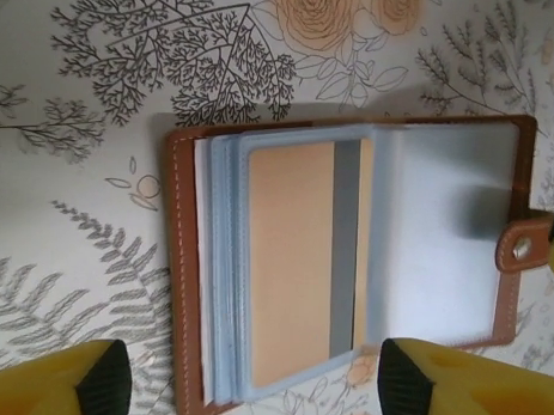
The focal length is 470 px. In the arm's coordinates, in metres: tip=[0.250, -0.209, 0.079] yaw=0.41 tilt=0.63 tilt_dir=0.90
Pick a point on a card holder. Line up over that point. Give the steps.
Card holder: at (180, 262)
Going straight down, the gripper lands at: (140, 270)
Gap right in the picture ≈ 0.011 m
Gap up in the picture ≈ 0.002 m
Picture right, in the arm's axes = (cos(yaw), sin(yaw)) = (cos(0.41), sin(0.41)) = (0.917, 0.399)
Picture up, in the arm's axes = (-sin(yaw), cos(yaw)) = (-0.399, 0.917)
Move = gap right * picture right + gap up * picture up = 0.011 * (0.917, 0.399) + 0.002 * (-0.399, 0.917) = (0.009, 0.006) m
New position = tip + move = (0.250, -0.209) + (0.009, 0.006) = (0.259, -0.203) m
Length of the move = sqrt(0.009^2 + 0.006^2) = 0.011 m
Lined up before the move (within 0.02 m)? 0.011 < 0.02, so yes
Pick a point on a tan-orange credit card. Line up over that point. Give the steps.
Tan-orange credit card: at (290, 262)
Going straight down, the gripper lands at: (140, 270)
Gap right in the picture ≈ 0.050 m
Gap up in the picture ≈ -0.003 m
Picture right, in the arm's axes = (cos(yaw), sin(yaw)) = (cos(0.41), sin(0.41)) = (0.917, 0.399)
Picture up, in the arm's axes = (-sin(yaw), cos(yaw)) = (-0.399, 0.917)
Move = gap right * picture right + gap up * picture up = 0.050 * (0.917, 0.399) + (-0.003) * (-0.399, 0.917) = (0.047, 0.017) m
New position = tip + move = (0.250, -0.209) + (0.047, 0.017) = (0.297, -0.192) m
Length of the move = sqrt(0.047^2 + 0.017^2) = 0.050 m
Lined up before the move (within 0.02 m)? 0.050 >= 0.02, so no
